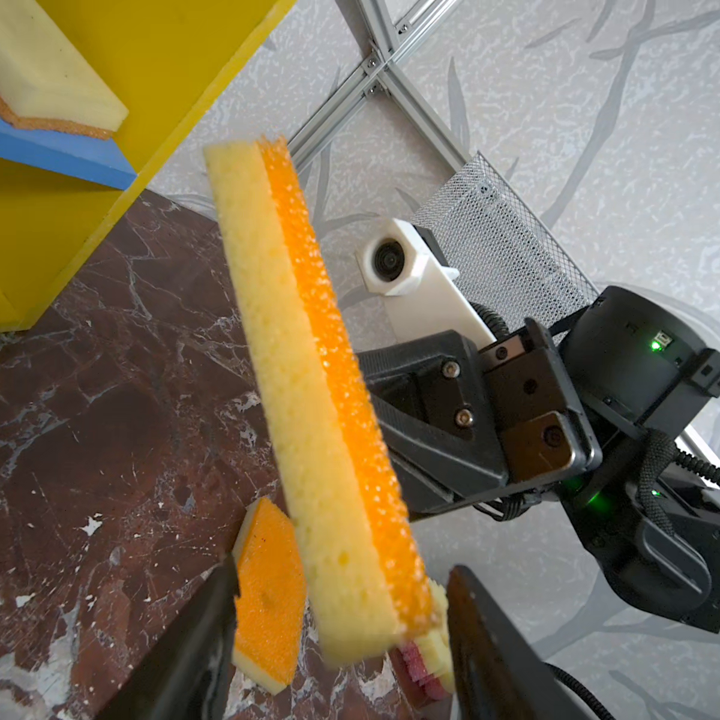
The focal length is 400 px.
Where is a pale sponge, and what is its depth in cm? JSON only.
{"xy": [368, 591], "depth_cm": 7.3}
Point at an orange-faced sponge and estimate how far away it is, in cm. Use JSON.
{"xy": [272, 586], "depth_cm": 31.1}
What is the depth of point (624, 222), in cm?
55.6
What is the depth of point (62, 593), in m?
0.22
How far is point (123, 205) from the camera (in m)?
0.25
